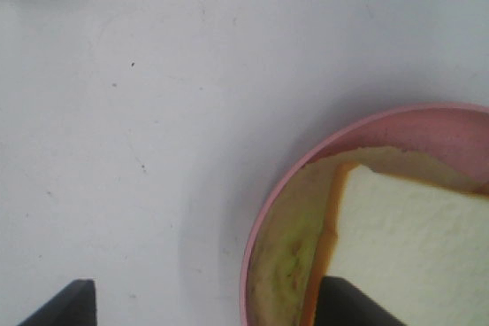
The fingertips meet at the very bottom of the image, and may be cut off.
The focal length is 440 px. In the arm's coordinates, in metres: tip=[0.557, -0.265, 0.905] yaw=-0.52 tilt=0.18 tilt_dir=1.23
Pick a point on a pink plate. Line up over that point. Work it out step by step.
Pink plate: at (450, 132)
Going straight down, the gripper lands at: (208, 200)
Error right in the picture ≈ 0.129 m
Error up in the picture ≈ 0.044 m
Picture right, in the arm's axes = (cos(yaw), sin(yaw)) = (cos(-0.52), sin(-0.52)) = (0.868, -0.497)
Picture up, in the arm's axes = (-sin(yaw), cos(yaw)) = (0.497, 0.868)
Move = error right × picture right + error up × picture up = 0.129 × (0.868, -0.497) + 0.044 × (0.497, 0.868) = (0.134, -0.026) m
Goal = tip + move = (0.557, -0.265) + (0.134, -0.026) = (0.691, -0.291) m
Distance to move = √(0.134² + (-0.026)²) = 0.136 m
Lined up already (within 0.02 m)? 0.136 ≥ 0.02, so no
